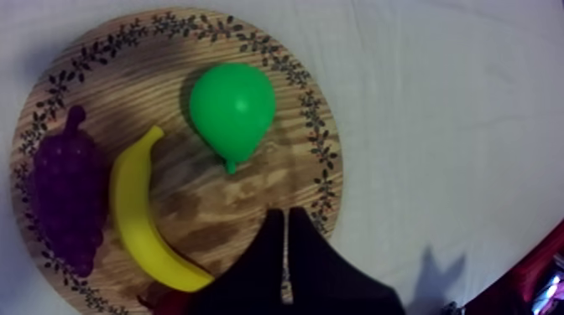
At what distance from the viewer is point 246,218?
314mm

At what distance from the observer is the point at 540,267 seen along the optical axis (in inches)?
22.96

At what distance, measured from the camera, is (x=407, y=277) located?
0.42 metres

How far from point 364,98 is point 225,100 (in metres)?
0.18

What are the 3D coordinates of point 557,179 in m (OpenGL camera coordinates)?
(0.697, -0.050, -0.600)

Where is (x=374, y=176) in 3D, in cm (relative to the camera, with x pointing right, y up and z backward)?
(11.0, -2.0, -37.4)

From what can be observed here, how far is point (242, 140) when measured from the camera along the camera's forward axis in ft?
0.84

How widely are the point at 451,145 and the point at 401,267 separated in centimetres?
18.8

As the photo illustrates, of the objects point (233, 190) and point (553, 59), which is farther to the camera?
point (553, 59)

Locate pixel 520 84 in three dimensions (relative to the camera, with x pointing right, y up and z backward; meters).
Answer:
(0.474, 0.151, -0.504)

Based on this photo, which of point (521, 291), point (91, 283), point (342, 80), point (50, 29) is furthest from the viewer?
point (521, 291)

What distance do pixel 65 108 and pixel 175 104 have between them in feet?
0.33

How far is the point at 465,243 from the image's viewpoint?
18.12 inches

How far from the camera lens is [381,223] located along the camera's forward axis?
38.7 cm

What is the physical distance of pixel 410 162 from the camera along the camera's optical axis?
39.3cm

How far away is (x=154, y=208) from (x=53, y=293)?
0.15m

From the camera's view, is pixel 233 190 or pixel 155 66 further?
pixel 233 190

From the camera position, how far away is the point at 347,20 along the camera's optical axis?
1.104ft

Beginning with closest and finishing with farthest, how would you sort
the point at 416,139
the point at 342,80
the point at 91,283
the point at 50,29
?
1. the point at 50,29
2. the point at 91,283
3. the point at 342,80
4. the point at 416,139

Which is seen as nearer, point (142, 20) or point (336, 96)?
point (142, 20)

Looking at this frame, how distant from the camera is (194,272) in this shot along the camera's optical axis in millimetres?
281

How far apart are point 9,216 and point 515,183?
0.77m

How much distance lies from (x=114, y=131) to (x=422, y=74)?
36.6 cm
